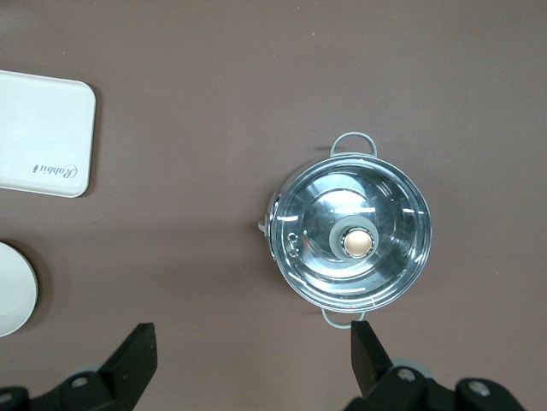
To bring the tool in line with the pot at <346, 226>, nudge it right.
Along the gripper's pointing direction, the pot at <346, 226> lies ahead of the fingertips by 0.31 metres.
